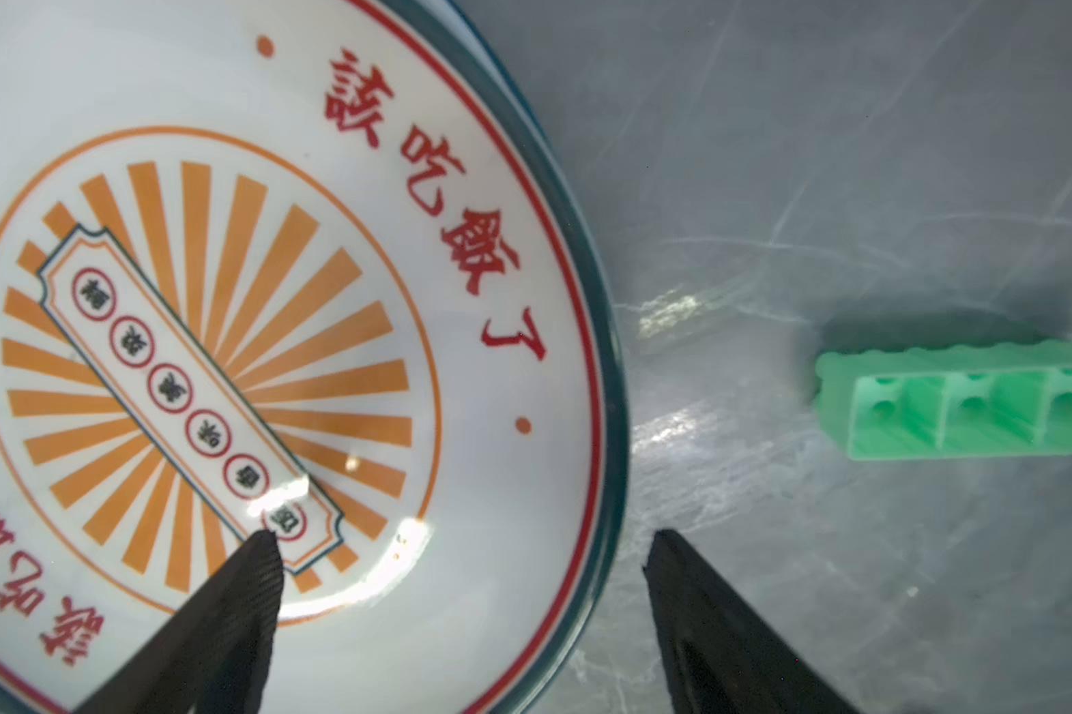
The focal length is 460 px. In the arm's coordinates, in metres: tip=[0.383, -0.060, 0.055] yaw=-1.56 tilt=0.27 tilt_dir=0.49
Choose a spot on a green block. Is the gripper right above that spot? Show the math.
Green block: at (980, 405)
Going straight down, the gripper lands at: (471, 523)
Gap right in the picture ~ 0.119 m
Gap up in the picture ~ 0.021 m
Picture right, in the arm's axes = (cos(yaw), sin(yaw)) = (cos(-1.56), sin(-1.56)) = (0.011, -1.000)
Picture up, in the arm's axes = (-sin(yaw), cos(yaw)) = (1.000, 0.011)
Move = gap right * picture right + gap up * picture up = 0.119 * (0.011, -1.000) + 0.021 * (1.000, 0.011) = (0.022, -0.119) m
Goal = tip + move = (0.383, -0.060) + (0.022, -0.119) = (0.405, -0.179) m
Distance to move = sqrt(0.022**2 + (-0.119)**2) = 0.121 m
Lined up (within 0.02 m)? 0.121 >= 0.02, so no
